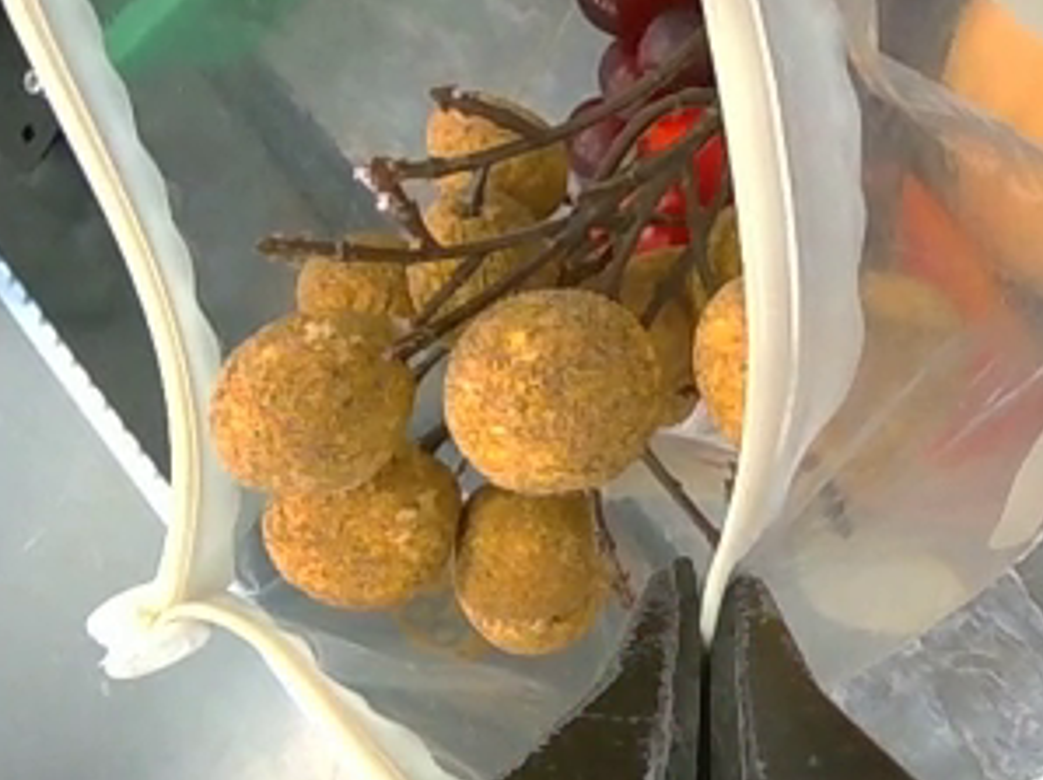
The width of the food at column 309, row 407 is 1.0 inches.
